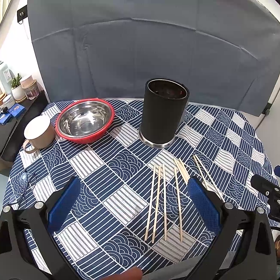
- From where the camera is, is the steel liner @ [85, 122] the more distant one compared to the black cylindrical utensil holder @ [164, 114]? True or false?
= true
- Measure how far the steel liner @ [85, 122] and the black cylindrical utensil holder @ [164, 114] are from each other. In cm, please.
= 25.4
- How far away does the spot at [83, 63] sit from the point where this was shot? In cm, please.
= 38.8
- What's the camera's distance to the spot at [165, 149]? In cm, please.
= 37.9
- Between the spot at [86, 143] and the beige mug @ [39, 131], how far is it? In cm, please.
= 15.1
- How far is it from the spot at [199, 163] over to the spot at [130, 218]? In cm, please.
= 24.1
